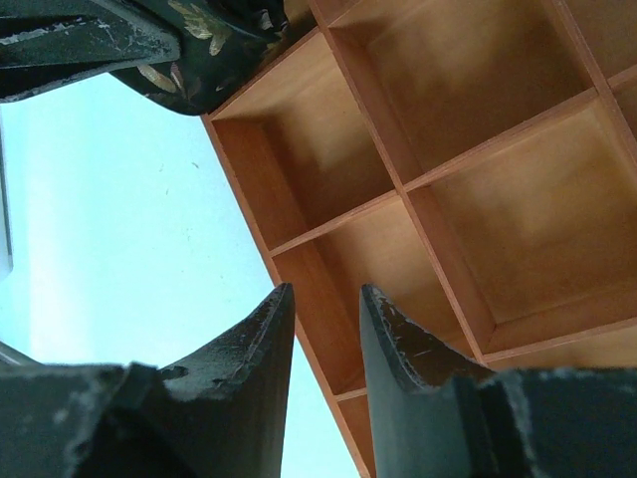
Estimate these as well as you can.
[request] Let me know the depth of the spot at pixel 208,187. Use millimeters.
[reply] Around 313 millimeters.
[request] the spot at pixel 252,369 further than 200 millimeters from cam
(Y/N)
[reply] N
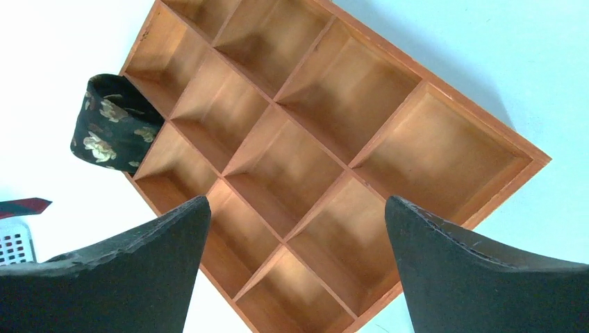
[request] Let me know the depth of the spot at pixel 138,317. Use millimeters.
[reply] Around 84 millimeters.
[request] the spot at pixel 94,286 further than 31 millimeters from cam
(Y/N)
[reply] Y
